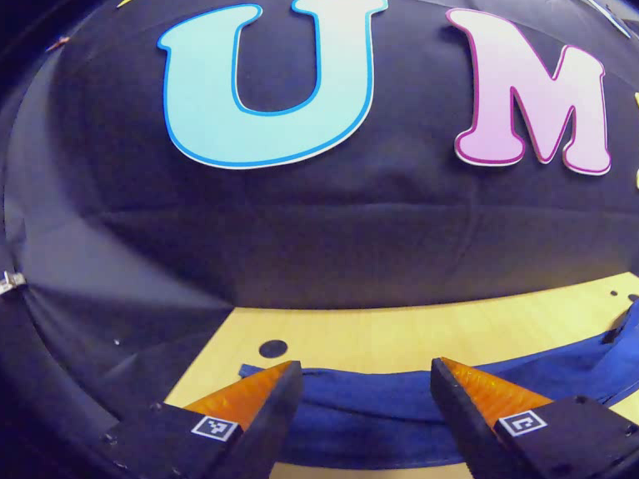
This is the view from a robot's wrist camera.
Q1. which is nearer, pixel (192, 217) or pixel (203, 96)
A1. pixel (203, 96)

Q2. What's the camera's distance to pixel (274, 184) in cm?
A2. 35.0 cm

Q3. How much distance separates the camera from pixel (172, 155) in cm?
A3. 32.9 cm

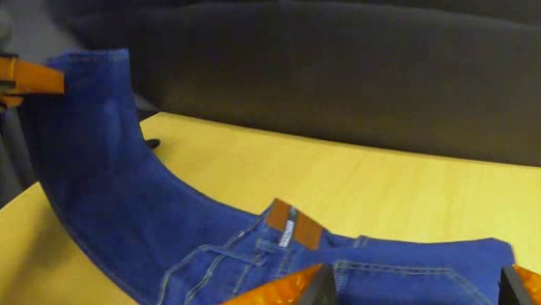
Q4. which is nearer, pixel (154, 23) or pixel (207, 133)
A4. pixel (154, 23)

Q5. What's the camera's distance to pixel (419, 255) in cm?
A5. 25.3 cm

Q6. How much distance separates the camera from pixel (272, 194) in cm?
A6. 45.3 cm

